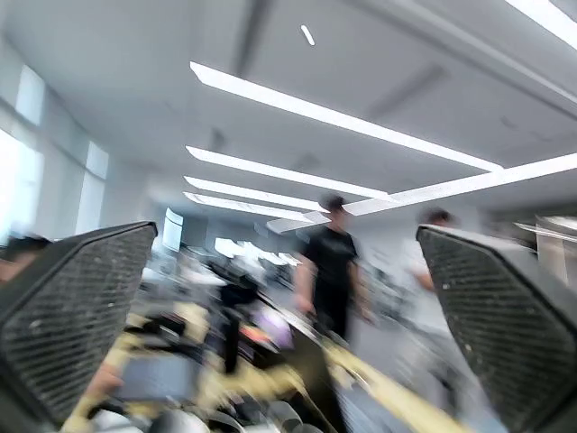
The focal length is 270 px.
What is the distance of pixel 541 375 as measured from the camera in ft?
0.18

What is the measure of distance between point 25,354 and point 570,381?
8.9 cm

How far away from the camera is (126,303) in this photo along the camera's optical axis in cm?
7.1

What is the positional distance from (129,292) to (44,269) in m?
0.03

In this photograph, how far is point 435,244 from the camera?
8.0cm

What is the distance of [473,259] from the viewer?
0.07 metres

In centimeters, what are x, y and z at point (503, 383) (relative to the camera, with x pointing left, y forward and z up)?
(-5.0, 6.3, -3.7)

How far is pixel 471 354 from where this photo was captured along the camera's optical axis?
7.1 cm

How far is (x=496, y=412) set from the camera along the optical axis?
67 millimetres

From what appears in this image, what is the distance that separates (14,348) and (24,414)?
0.01m

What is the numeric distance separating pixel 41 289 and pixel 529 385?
9.1cm

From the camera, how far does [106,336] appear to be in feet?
0.20

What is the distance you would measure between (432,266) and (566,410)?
0.134 ft

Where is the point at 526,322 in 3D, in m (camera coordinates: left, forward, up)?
(-0.048, 0.055, -0.020)

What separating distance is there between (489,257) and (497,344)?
0.02 metres

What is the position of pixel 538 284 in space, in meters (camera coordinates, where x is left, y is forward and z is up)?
(-0.050, 0.054, -0.012)

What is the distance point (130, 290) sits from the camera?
7.2 centimetres

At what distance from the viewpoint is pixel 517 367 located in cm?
5.8
